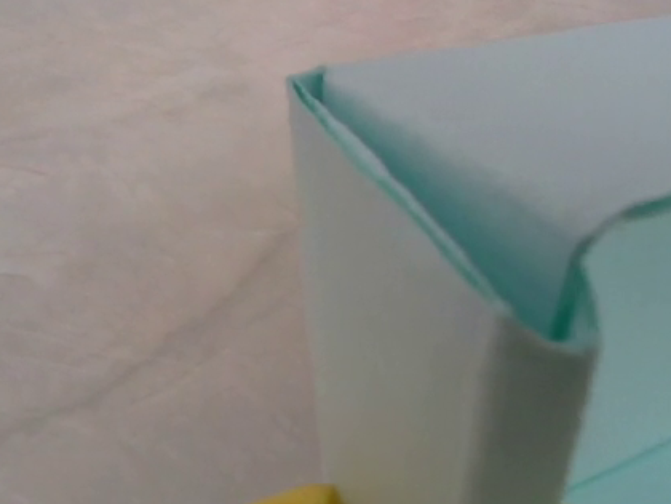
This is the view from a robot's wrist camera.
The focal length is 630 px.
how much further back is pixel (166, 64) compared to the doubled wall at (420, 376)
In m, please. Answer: around 0.275 m
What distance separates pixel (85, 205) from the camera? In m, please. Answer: around 0.291 m
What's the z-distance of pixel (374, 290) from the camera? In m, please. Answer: around 0.060 m
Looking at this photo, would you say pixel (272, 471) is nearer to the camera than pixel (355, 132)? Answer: no
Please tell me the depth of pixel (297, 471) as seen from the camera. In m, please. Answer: around 0.213 m
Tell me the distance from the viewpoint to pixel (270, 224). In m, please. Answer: around 0.267 m
